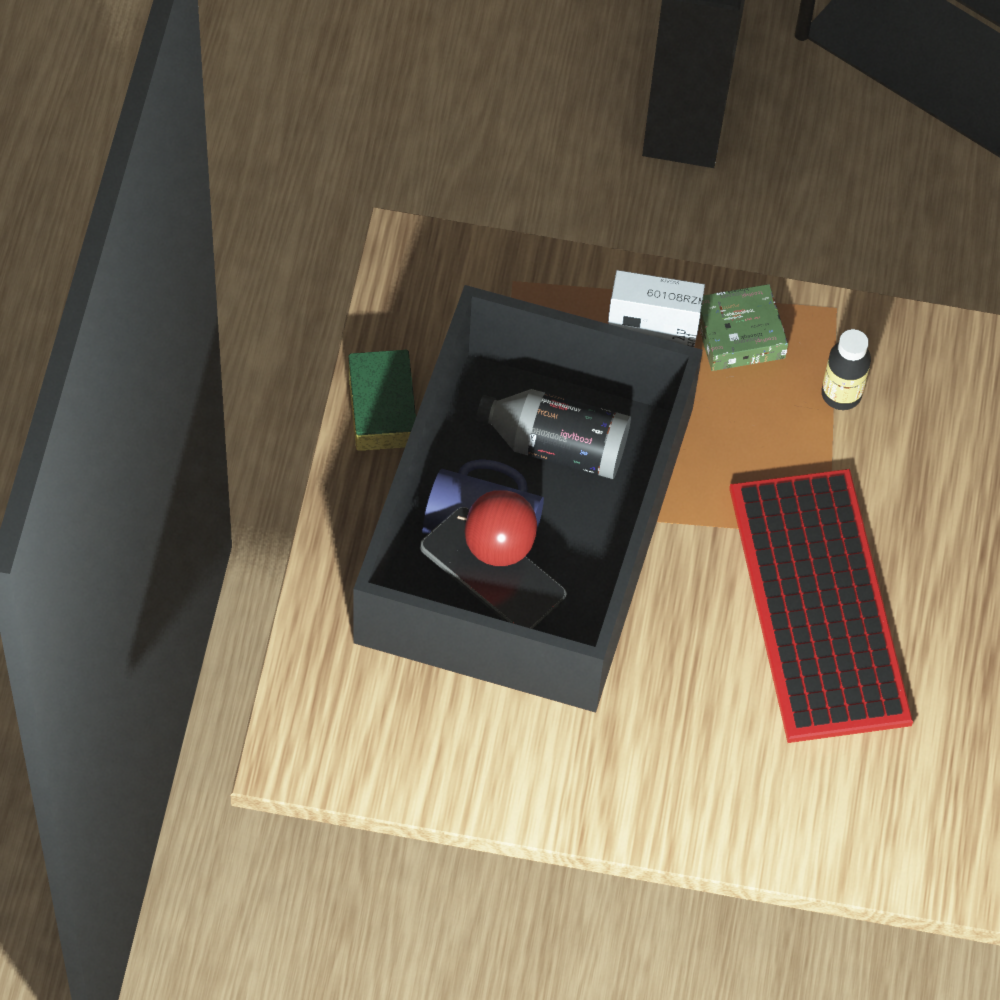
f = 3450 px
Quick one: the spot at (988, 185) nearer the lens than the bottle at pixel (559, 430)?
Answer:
No.
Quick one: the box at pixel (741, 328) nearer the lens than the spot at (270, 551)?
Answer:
Yes.
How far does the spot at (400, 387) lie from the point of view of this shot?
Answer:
3.66 m.
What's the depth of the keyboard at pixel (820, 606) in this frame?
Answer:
3.57 m.
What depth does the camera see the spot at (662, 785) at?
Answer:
3.48 m.
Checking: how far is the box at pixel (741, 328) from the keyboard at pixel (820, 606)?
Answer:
0.34 m.
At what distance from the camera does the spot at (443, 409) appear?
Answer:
3.65 m.
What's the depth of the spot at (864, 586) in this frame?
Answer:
3.58 m.
